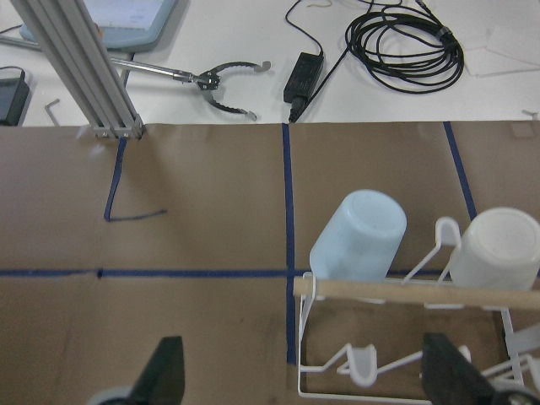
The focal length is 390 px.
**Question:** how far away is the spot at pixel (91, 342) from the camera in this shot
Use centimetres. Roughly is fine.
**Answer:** 44 cm.

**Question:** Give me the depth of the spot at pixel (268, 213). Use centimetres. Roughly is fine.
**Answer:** 51 cm.

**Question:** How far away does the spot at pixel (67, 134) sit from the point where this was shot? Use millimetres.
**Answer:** 588 mm.

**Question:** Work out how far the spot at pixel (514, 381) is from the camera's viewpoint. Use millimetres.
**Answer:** 399 mm.

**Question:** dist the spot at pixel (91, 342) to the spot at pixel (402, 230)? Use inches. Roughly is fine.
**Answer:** 14 in.

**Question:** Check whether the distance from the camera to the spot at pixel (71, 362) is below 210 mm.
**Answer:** No.

